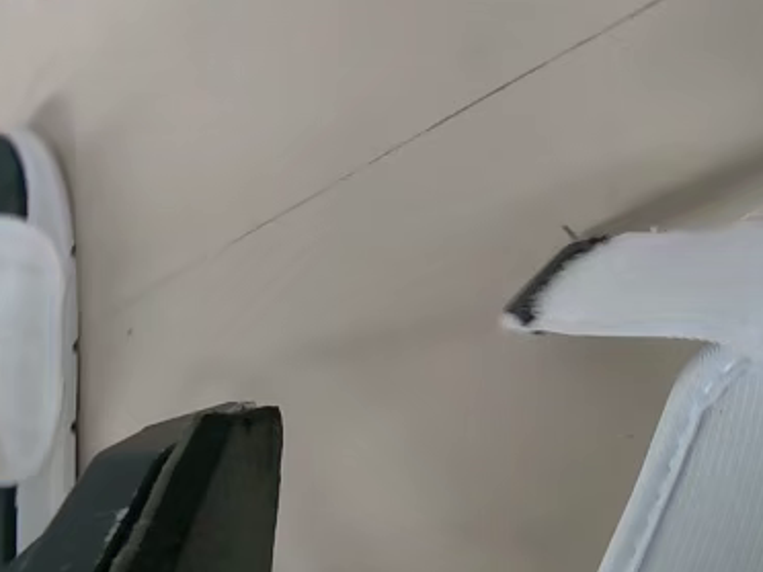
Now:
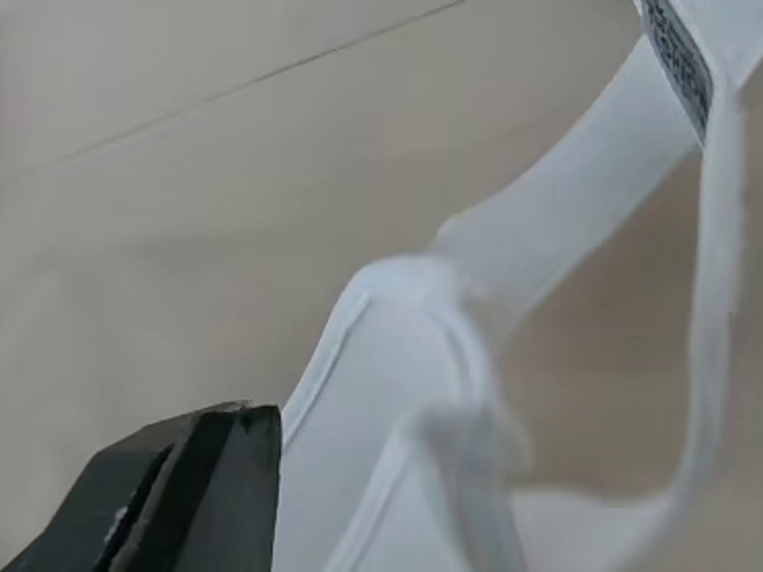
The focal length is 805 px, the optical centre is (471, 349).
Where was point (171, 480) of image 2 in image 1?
on the gripper
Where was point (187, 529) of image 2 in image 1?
on the gripper
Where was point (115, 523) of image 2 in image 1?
on the gripper
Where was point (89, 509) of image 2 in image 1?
on the gripper
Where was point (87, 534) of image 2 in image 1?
on the gripper
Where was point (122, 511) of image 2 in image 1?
on the gripper
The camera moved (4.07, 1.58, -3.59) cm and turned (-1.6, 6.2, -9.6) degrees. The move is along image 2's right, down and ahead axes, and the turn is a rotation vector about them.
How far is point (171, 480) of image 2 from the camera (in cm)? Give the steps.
Match in image 1: it moves with the camera, so can't triangulate
Depth by eye ≈ 6.9 cm
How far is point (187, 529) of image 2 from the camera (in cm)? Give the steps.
Match in image 1: it moves with the camera, so can't triangulate
Depth by eye ≈ 6.5 cm
